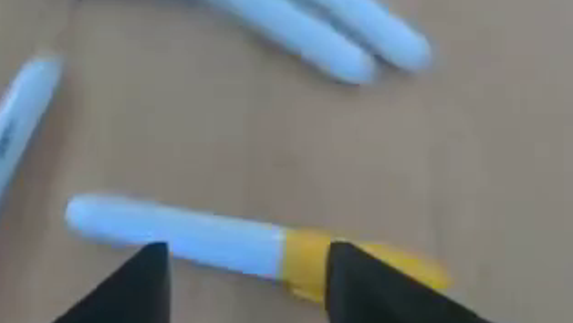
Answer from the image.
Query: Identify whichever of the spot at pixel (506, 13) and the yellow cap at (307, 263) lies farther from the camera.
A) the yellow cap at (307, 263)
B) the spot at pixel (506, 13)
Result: B)
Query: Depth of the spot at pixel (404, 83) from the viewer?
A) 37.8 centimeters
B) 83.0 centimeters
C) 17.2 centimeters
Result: C)
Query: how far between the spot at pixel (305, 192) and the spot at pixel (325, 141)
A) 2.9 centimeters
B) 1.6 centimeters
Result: B)
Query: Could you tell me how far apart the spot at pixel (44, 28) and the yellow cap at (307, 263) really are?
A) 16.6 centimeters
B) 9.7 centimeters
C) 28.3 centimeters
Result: B)
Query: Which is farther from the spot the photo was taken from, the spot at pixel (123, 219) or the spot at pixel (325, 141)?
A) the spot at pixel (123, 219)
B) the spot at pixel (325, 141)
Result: B)
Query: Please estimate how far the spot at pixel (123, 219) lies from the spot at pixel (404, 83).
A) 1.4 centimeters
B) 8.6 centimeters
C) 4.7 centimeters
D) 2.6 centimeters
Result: B)
